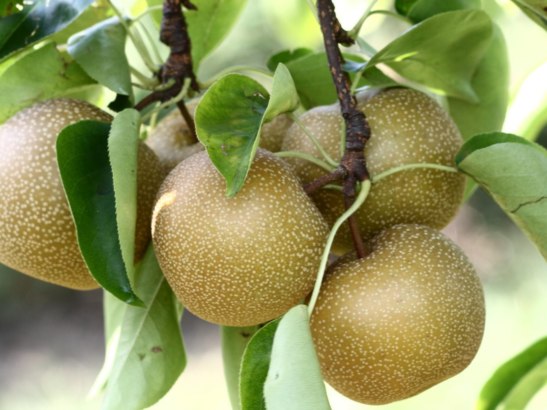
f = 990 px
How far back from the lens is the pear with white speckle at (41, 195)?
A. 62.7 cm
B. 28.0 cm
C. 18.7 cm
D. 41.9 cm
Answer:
D. 41.9 cm
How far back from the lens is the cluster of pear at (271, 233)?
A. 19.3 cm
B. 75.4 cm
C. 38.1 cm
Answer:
C. 38.1 cm
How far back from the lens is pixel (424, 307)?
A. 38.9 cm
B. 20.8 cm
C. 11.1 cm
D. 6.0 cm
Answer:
A. 38.9 cm
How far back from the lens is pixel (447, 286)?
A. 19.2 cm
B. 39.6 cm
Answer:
B. 39.6 cm
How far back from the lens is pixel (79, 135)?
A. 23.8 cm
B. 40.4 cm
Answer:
B. 40.4 cm
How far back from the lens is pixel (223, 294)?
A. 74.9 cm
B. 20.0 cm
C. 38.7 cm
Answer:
C. 38.7 cm
